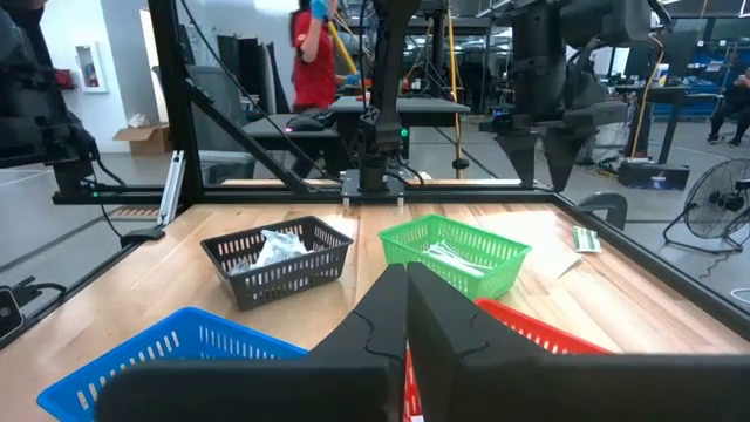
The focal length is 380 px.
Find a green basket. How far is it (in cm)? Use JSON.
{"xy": [488, 250], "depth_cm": 48.3}
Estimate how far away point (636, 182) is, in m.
3.481
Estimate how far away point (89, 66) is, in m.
3.534
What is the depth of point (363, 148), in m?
0.732
